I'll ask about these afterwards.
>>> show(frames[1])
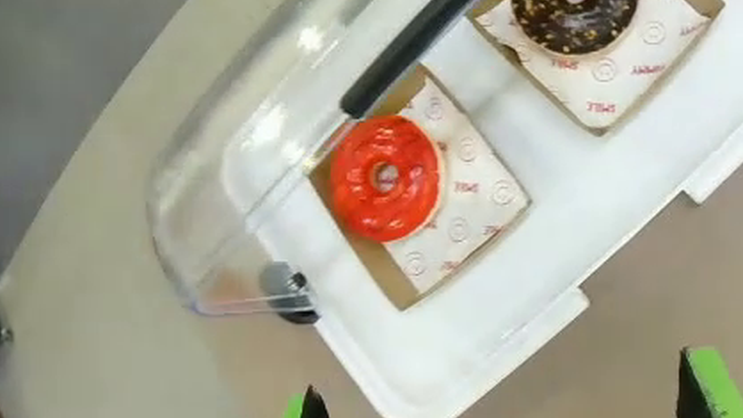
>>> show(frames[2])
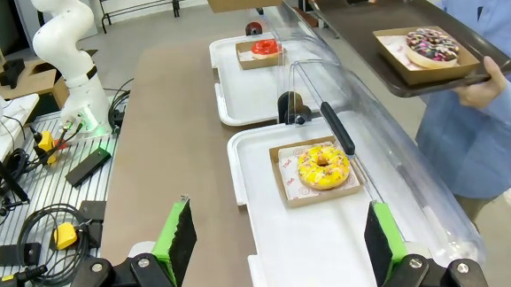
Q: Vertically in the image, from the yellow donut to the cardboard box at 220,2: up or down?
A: up
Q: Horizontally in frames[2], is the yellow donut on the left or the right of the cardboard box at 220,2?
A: right
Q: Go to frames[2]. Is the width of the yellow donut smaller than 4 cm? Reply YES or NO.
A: NO
